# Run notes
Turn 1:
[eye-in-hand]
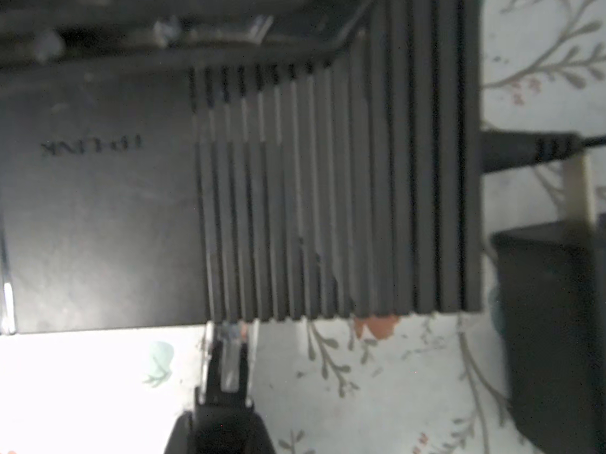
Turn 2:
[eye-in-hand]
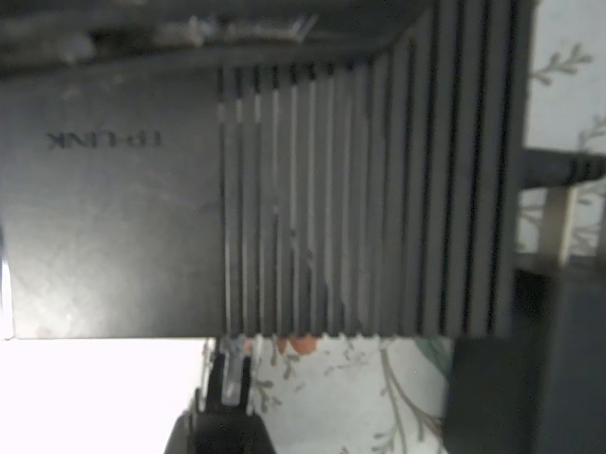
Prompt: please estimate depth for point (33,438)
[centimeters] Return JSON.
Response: {"estimate_cm": 8.4}

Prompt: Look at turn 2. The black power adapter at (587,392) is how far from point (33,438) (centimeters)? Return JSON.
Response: {"estimate_cm": 12.5}

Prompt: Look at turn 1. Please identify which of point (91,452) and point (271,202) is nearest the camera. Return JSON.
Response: {"estimate": "point (271,202)"}

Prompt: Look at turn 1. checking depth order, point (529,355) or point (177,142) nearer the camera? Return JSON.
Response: {"estimate": "point (177,142)"}

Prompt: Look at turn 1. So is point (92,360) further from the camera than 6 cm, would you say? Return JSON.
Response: {"estimate": true}

